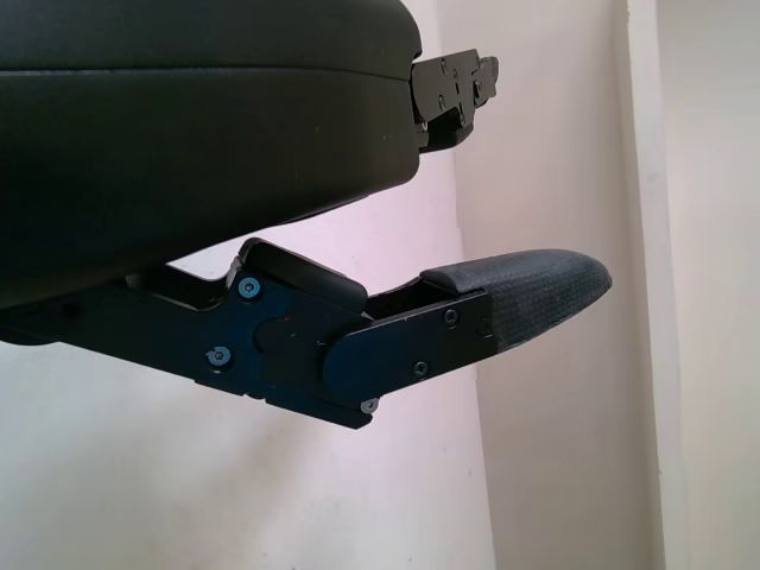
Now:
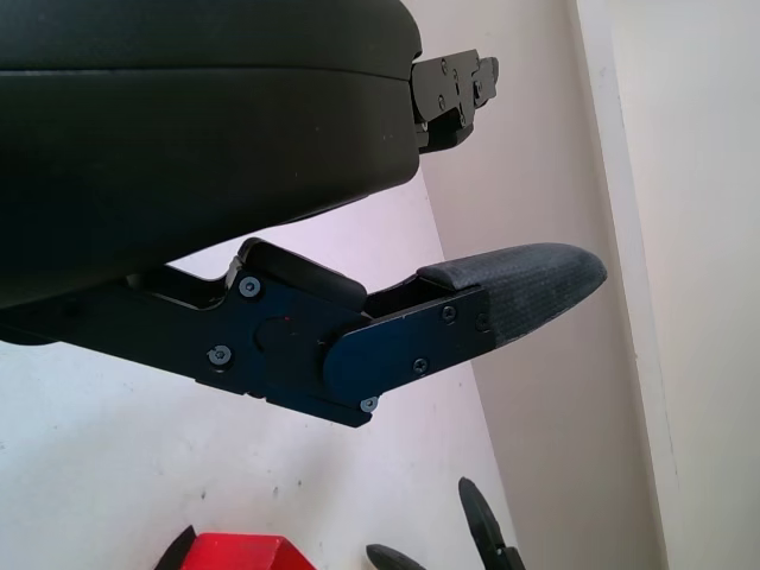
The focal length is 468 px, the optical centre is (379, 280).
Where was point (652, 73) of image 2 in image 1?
[687, 190]
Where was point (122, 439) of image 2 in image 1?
[110, 497]
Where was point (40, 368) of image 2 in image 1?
[44, 406]
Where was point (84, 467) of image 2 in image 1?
[63, 524]
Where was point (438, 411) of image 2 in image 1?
[435, 503]
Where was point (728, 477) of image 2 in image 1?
out of view
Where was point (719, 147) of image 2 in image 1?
[749, 271]
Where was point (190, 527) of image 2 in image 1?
out of view
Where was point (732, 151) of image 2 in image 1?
out of view
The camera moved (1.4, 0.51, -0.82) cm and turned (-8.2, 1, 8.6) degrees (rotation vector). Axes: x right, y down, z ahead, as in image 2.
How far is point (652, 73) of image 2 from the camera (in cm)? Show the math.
Match in image 1: (687, 190)
Lens distortion: small
With the camera's turn undone = (687, 190) rotated by (8.2, -1, -8.6) degrees = (667, 73)
Parallax in x = 667 - 652 = 15 px
Pixels from centre = 667 - 379 = 288 px
Depth = (focal length × move right - pixels from centre × move ahead) / parallax = (468 × 1.4 - 288 × (-0.82)) / 15 = (655.2 - (-236.16)) / 15 = 891.36 / 15 = 59.4 cm
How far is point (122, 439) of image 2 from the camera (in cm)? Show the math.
Match in image 1: (110, 497)
Lens distortion: small
With the camera's turn undone = (110, 497) rotated by (8.2, -1, -8.6) degrees = (144, 458)
Parallax in x = 144 - 122 = 22 px
Pixels from centre = 144 - 379 = -235 px
Depth = (focal length × move right - pixels from centre × move ahead) / parallax = (468 × 1.4 - (-235) × (-0.82)) / 22 = (655.2 - 192.7) / 22 = 462.5 / 22 = 21.0 cm
